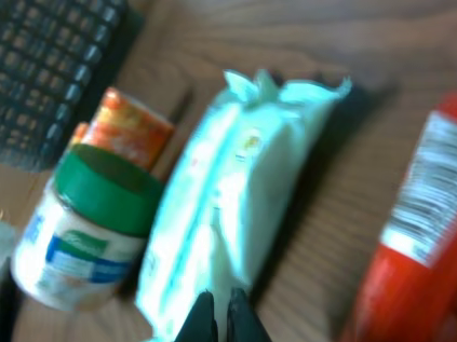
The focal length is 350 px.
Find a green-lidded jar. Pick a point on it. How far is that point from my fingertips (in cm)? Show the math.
Where the fingertips would meet: at (214, 321), depth ≈ 9.5 cm
Green-lidded jar: at (82, 244), depth ≈ 18.6 cm
Forward = object depth − fingertip depth = 18.6 − 9.5 = 9.1 cm
Right of the fingertips ≈ -7.0 cm
Down from the fingertips ≈ -0.7 cm
Straight-line distance = √(forward² + right² + down²) = √(9.1² + (-7.0)² + (-0.7)²) = 11.5 cm
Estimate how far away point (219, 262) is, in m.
0.122
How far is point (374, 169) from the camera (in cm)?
11.1
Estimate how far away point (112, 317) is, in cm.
22.6
